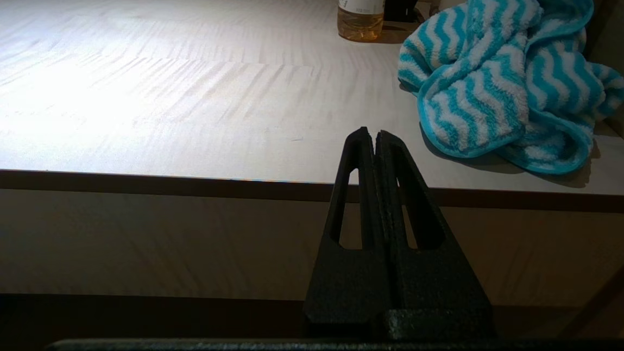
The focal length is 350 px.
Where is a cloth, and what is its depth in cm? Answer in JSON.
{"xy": [515, 96], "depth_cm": 27.6}
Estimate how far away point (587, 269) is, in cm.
33.6
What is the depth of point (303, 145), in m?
0.303
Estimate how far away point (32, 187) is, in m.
0.262
